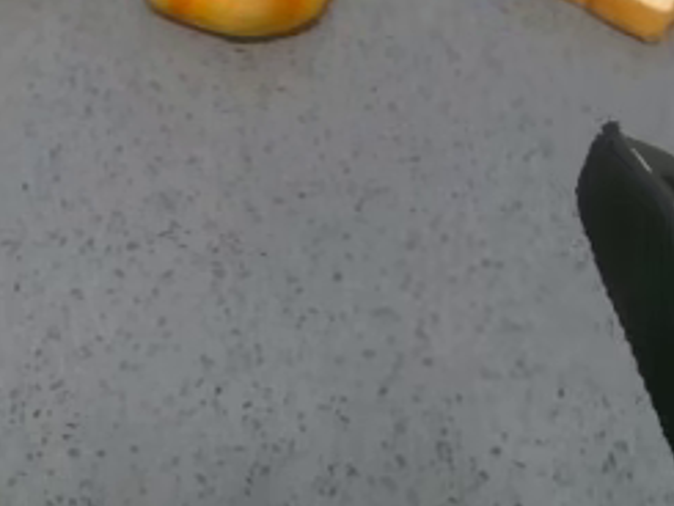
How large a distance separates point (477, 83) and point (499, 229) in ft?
0.300

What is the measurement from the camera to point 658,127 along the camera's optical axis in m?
0.419

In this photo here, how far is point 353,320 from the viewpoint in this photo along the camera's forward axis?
0.323 metres

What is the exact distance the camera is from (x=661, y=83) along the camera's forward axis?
0.440m

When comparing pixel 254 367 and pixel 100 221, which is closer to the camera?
pixel 254 367

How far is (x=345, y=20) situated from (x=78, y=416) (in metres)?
0.249

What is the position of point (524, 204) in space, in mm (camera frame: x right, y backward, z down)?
(73, -374, -20)

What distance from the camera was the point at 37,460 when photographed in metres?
0.270

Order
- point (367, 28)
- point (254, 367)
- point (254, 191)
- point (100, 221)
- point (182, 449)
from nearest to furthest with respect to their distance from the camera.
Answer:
point (182, 449) → point (254, 367) → point (100, 221) → point (254, 191) → point (367, 28)

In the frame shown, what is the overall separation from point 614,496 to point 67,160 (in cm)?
23.1

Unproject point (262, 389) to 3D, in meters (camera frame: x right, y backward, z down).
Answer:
(-0.026, -0.300, 0.045)

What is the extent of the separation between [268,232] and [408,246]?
2.11 inches

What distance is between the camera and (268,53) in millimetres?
417

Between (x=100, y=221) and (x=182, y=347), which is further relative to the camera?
(x=100, y=221)

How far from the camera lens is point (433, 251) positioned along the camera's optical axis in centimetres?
35.1

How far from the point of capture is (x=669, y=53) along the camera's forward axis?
1.507 ft

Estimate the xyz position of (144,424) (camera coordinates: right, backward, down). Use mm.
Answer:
(-62, -283, 55)

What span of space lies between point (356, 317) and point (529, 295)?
66 mm

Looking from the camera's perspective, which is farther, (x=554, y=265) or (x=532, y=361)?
(x=554, y=265)

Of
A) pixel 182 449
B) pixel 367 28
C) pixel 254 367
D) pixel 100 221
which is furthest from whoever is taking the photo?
pixel 367 28

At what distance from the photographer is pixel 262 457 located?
28.4cm

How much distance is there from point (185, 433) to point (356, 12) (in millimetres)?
249

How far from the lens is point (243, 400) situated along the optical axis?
0.296m
